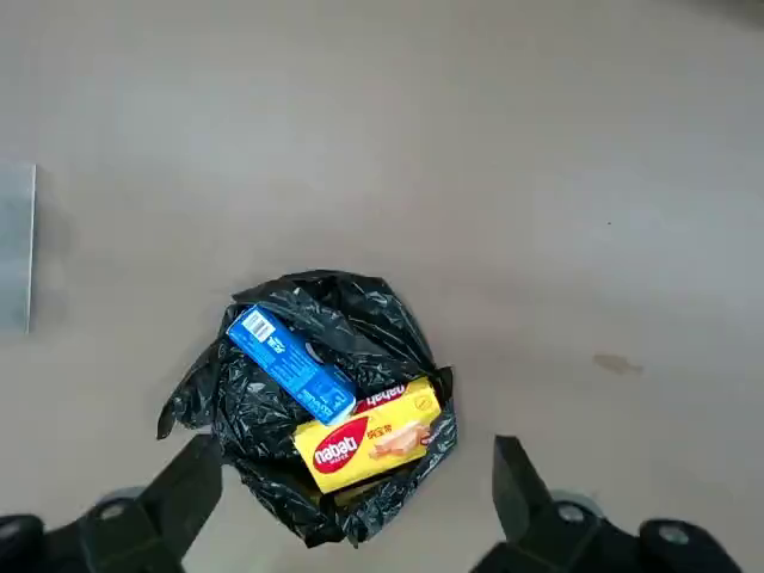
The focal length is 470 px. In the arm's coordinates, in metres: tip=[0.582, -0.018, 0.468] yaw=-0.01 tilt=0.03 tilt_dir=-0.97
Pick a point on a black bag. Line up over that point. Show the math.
Black bag: pixel (353, 321)
Going straight down, the gripper lands at: (377, 279)
Gap right in the image ≈ -0.030 m
Gap up in the image ≈ -0.051 m
Image right, in the arm's axes = (cos(yaw), sin(yaw)) = (cos(-0.01), sin(-0.01)) = (1.000, -0.010)
Image up, in the arm's axes = (-sin(yaw), cos(yaw)) = (0.010, 1.000)
Move = gap right × image right + gap up × image up = -0.030 × (1.000, -0.010) + (-0.051) × (0.010, 1.000) = (-0.031, -0.051) m
Target = tip + move = (0.582, -0.018) + (-0.031, -0.051) = (0.551, -0.069) m
Distance to move = √((-0.031)² + (-0.051)²) = 0.060 m
Lined up before the move (within 0.02 m)? 0.060 ≥ 0.02, so no
